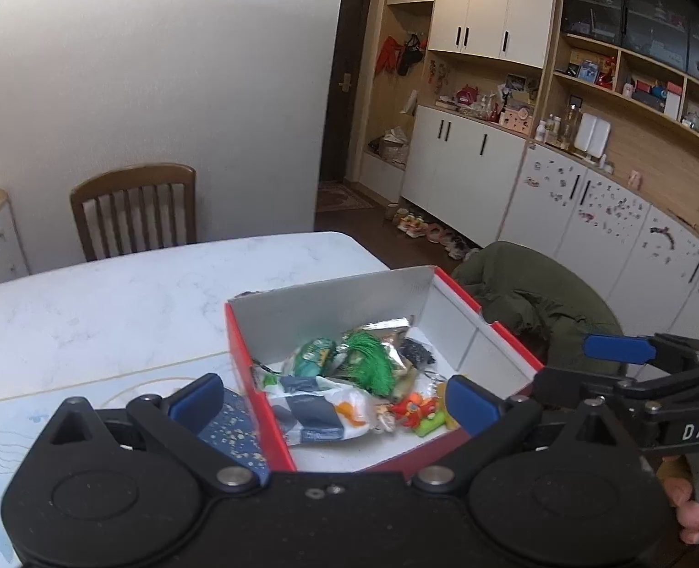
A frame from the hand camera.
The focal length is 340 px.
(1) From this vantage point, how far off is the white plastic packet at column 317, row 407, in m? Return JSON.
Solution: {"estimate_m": 0.302}
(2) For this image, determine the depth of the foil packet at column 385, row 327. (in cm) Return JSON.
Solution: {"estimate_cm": 41.8}
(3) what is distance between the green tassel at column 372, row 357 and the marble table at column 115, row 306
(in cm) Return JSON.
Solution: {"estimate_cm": 38.9}
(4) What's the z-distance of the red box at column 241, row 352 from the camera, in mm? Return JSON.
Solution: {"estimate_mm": 284}
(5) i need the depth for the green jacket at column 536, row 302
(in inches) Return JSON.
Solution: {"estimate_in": 28.6}
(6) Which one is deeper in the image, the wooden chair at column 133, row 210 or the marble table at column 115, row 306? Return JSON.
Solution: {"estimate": "wooden chair"}
